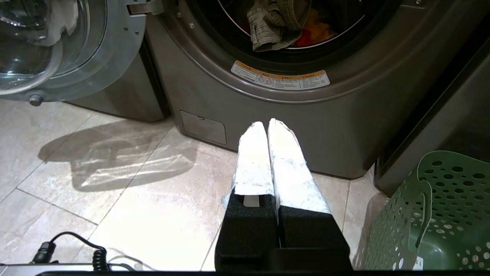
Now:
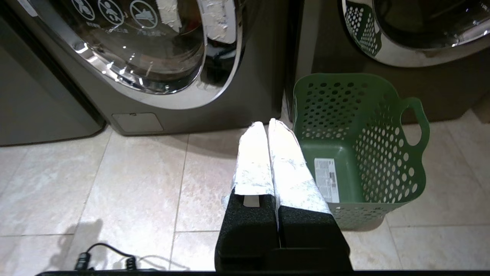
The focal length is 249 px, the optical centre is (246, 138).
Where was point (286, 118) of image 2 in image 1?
[370, 179]
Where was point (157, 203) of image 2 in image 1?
[193, 226]
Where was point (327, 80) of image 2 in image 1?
[465, 165]
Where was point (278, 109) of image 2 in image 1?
[366, 169]
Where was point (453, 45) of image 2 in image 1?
out of view
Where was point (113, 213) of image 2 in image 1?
[143, 218]
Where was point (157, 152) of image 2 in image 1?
[210, 166]
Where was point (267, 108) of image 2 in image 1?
[354, 163]
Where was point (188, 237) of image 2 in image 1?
out of view
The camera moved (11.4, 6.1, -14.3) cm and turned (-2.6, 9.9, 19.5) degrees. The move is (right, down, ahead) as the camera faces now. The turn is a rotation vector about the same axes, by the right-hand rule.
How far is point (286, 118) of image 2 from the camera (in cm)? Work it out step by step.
Match in image 1: (370, 179)
Lens distortion: small
Without the rotation = (370, 179) rotated by (2.6, -9.9, -19.5) degrees = (325, 132)
Parallax in x = 325 − 286 = 39 px
Pixels from centre = 325 − 246 = 79 px
Depth = (focal length × move right − pixels from centre × move ahead) ÷ parallax = (249 × 11.4 − 79 × (-14.3)) ÷ 39 = (2838.6 − (-1129.7)) ÷ 39 = 3968.3 ÷ 39 = 101.8 cm
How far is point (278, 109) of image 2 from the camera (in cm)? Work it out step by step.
Match in image 1: (366, 169)
Lens distortion: small
Without the rotation = (366, 169) rotated by (2.6, -9.9, -19.5) degrees = (319, 124)
Parallax in x = 319 − 278 = 41 px
Pixels from centre = 319 − 246 = 73 px
Depth = (focal length × move right − pixels from centre × move ahead) ÷ parallax = (249 × 11.4 − 73 × (-14.3)) ÷ 41 = (2838.6 − (-1043.9)) ÷ 41 = 3882.5 ÷ 41 = 94.7 cm
